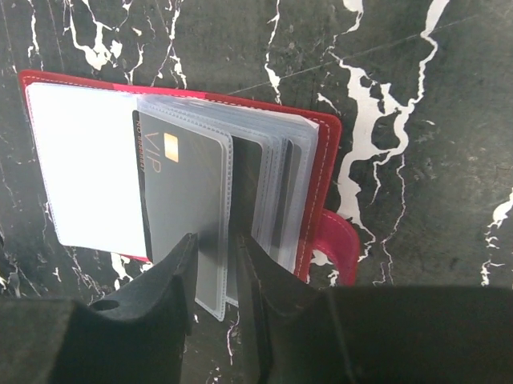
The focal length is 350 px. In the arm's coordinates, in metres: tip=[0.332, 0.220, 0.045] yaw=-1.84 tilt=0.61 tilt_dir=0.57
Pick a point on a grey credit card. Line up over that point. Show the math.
Grey credit card: at (183, 175)
Spot straight below the gripper: (206, 232)
Gap right in the picture ≈ -0.011 m
Gap up in the picture ≈ 0.025 m
Picture right, in the arm's axes = (cos(yaw), sin(yaw)) = (cos(-1.84), sin(-1.84)) = (-0.266, -0.964)
Picture up, in the arm's axes = (-sin(yaw), cos(yaw)) = (0.964, -0.266)
Move = gap right × picture right + gap up × picture up = -0.011 × (-0.266, -0.964) + 0.025 × (0.964, -0.266) = (0.027, 0.004) m
Target = tip + move = (0.332, 0.220) + (0.027, 0.004) = (0.359, 0.224) m
Length of the move = √(0.027² + 0.004²) = 0.027 m
Lined up already (within 0.02 m)? 0.027 ≥ 0.02, so no
